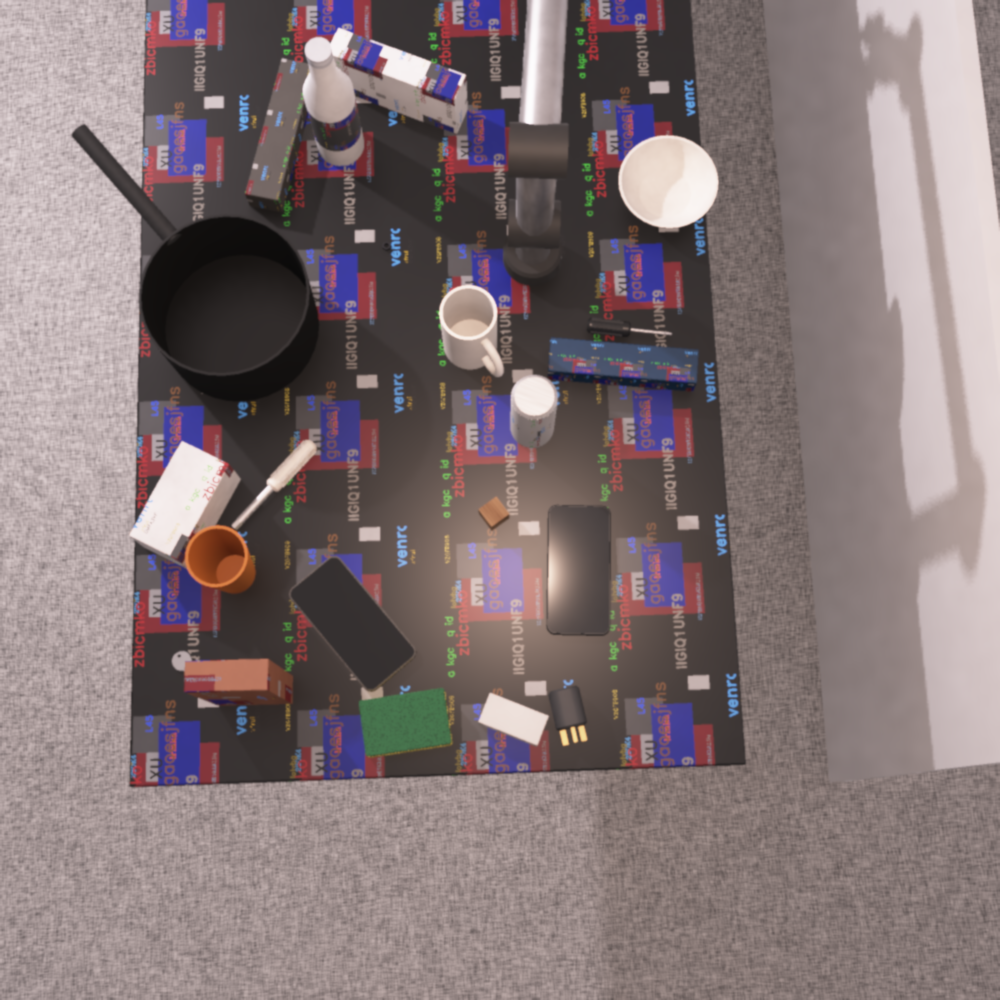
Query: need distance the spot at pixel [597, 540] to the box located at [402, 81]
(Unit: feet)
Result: Close to 2.0 ft.
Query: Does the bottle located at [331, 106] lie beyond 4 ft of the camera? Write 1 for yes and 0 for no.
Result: 1
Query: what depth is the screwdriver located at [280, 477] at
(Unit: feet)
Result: 5.6 ft or so.
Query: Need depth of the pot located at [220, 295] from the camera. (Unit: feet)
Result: It's roughly 5.9 ft from the lens.
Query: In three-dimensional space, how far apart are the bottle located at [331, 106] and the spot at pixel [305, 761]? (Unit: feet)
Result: Around 2.5 ft.
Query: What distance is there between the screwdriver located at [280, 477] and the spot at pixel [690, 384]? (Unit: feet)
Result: That's roughly 1.7 ft.
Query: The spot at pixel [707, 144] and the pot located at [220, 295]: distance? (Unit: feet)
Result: Close to 4.1 ft.
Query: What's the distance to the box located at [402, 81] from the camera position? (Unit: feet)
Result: Depth: 5.8 ft.
